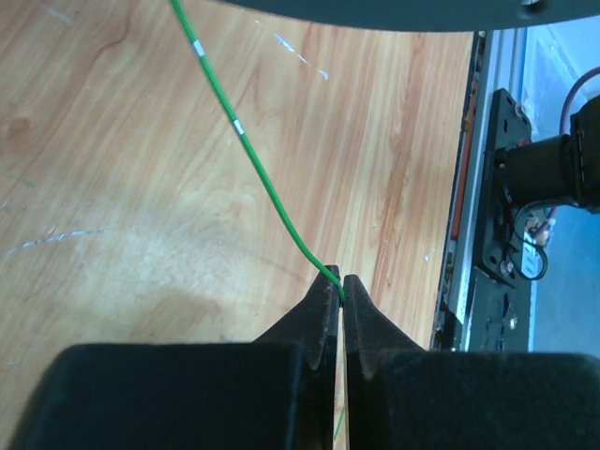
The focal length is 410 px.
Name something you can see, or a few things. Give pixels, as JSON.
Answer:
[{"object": "thin green cable", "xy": [259, 164]}]

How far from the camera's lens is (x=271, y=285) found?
0.213 meters

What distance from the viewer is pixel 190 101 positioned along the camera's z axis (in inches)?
7.97

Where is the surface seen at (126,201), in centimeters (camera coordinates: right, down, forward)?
(-7.3, -1.0, 17.9)

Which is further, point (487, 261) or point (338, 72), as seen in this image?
point (487, 261)

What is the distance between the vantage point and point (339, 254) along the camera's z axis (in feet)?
0.802

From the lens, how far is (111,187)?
17.6 cm

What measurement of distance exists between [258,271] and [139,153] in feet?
0.255

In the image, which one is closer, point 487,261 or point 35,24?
point 35,24

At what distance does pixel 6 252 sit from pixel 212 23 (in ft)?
0.469

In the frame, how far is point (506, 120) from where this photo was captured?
0.394 m

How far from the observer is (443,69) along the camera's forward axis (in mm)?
348

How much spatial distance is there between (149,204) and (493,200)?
29.4cm

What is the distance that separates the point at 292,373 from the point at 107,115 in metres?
0.174

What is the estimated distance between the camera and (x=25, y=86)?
0.164 m

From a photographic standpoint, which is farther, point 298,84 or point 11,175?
point 298,84

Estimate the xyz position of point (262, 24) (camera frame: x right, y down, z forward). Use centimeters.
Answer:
(-2.1, -11.5, 23.6)

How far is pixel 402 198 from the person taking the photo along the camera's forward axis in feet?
0.946
